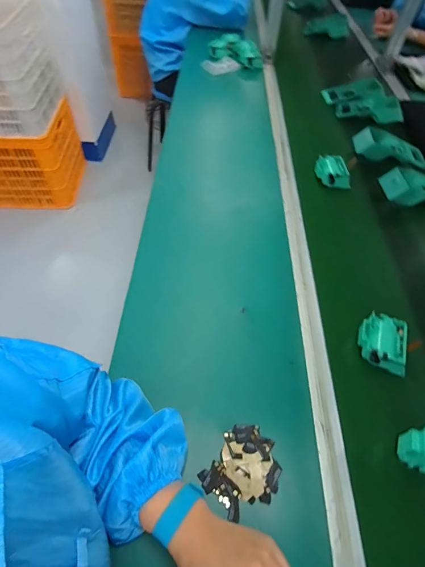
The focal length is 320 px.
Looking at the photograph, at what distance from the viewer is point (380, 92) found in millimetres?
1012

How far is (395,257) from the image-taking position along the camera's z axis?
67.2cm

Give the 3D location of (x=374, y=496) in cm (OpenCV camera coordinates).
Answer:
(20.1, 26.5, 39.8)

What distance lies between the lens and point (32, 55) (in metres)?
1.281

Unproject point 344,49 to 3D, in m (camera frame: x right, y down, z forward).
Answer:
(0.567, -1.007, 1.381)

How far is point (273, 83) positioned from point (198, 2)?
53.8 cm

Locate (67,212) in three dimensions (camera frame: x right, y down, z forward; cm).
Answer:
(-77.5, -38.1, 171.2)

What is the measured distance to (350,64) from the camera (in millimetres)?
1381

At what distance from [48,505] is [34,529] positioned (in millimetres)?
14

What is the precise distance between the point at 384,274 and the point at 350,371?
0.237m

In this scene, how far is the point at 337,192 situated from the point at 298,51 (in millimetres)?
1083

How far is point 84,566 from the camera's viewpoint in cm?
25.1

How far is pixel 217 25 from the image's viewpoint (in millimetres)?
1346

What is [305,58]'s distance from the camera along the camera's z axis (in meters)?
1.443

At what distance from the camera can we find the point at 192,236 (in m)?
0.629

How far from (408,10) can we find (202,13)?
2.544 ft

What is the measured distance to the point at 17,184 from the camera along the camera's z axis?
154.0 centimetres

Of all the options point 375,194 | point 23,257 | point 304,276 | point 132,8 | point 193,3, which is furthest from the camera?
point 132,8

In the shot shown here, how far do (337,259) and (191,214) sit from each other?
321 millimetres

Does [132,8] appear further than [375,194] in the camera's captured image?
Yes

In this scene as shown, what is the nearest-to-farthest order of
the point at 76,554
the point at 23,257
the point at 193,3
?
the point at 76,554 → the point at 193,3 → the point at 23,257

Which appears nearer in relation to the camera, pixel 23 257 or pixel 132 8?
pixel 23 257

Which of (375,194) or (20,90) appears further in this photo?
(20,90)
